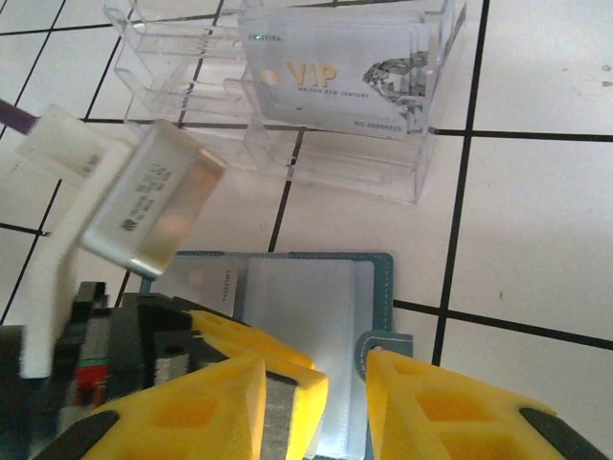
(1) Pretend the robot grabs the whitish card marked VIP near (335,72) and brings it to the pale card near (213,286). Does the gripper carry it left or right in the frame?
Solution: left
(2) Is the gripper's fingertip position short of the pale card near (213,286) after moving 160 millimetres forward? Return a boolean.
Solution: false
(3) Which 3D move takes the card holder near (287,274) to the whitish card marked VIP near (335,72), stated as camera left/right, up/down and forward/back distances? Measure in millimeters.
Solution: 24 millimetres right / 100 millimetres up / 29 millimetres back
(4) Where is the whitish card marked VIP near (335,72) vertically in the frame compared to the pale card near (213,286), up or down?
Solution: up
